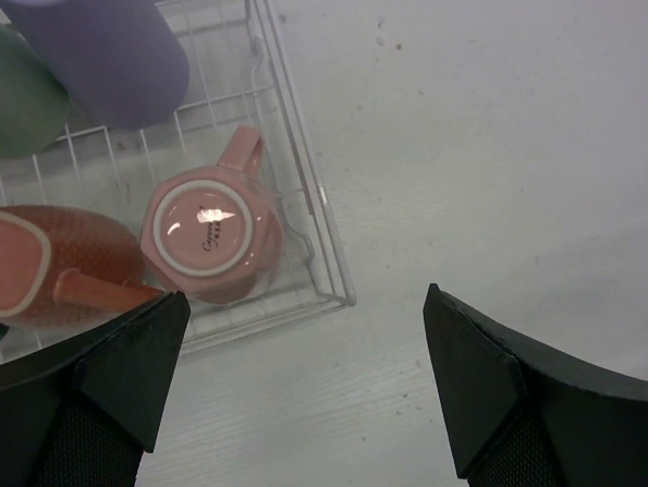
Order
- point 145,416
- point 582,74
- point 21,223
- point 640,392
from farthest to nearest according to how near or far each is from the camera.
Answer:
point 582,74
point 21,223
point 145,416
point 640,392

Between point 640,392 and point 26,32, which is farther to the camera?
point 26,32

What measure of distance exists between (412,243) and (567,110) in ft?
0.659

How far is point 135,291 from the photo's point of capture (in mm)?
243

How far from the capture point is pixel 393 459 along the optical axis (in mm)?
355

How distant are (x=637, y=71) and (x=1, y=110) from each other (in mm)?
533

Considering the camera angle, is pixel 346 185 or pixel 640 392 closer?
pixel 640 392

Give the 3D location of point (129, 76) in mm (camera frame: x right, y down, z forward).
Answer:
(-118, -100, 256)

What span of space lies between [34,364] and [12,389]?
1.8 cm

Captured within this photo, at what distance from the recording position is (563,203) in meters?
0.392

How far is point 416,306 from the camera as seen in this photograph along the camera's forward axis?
36.9 centimetres

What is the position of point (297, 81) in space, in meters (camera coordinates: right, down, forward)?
(-0.023, -0.143, 0.377)

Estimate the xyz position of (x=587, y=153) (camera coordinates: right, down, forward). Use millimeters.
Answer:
(249, -85, 400)

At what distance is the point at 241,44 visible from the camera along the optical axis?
375 millimetres

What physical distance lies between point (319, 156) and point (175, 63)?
136 millimetres

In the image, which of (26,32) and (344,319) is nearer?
(26,32)

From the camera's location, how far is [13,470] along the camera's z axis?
0.070m

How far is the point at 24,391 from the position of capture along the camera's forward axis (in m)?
0.073

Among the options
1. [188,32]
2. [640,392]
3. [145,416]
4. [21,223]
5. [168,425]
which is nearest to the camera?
[640,392]

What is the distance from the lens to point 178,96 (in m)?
0.308

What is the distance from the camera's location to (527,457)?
2.83 inches

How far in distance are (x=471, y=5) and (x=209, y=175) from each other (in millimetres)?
333

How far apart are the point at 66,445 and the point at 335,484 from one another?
1.036 ft
